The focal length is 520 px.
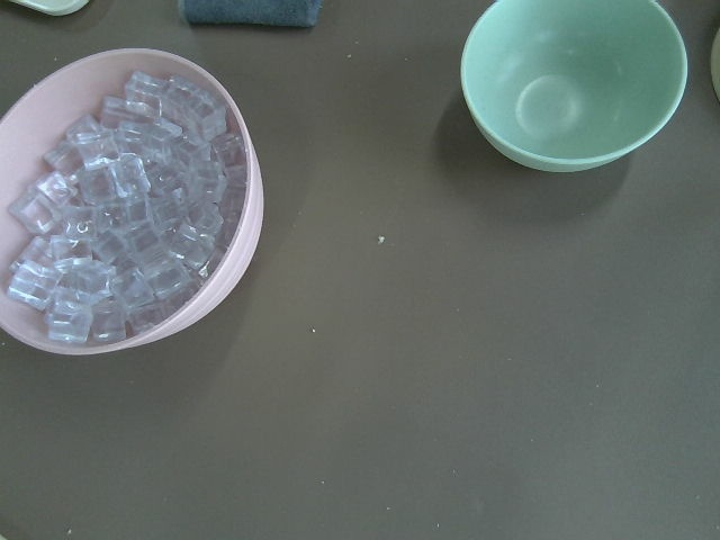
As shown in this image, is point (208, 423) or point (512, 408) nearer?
point (512, 408)

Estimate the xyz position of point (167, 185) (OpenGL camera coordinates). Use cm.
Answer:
(-13.6, 5.8, -36.3)

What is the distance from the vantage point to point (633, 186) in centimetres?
35.8

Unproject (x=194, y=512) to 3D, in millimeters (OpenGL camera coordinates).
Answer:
(-116, -169, -360)

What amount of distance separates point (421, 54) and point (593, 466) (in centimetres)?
32.0

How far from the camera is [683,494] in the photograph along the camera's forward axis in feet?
1.024

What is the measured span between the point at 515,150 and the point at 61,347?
29.9cm

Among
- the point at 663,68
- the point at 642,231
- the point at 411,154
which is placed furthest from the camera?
the point at 411,154

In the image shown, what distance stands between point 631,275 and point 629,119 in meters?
0.102

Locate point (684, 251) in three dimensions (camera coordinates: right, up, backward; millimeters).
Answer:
(214, 11, -343)

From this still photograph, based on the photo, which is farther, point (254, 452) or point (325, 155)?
point (325, 155)

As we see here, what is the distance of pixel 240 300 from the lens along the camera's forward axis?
390 millimetres

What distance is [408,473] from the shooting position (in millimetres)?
342

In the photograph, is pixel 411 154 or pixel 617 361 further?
pixel 411 154

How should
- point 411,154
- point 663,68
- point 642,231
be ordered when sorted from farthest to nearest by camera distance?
1. point 411,154
2. point 642,231
3. point 663,68

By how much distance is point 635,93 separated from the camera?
34.1 centimetres

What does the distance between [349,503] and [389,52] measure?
13.27 inches

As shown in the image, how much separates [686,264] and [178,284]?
0.333 metres

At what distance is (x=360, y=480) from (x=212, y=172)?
23.0 centimetres

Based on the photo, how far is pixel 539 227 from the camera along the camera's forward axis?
363 millimetres

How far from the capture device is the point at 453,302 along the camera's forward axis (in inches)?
14.25

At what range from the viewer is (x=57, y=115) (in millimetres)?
365

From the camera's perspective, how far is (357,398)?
359 millimetres
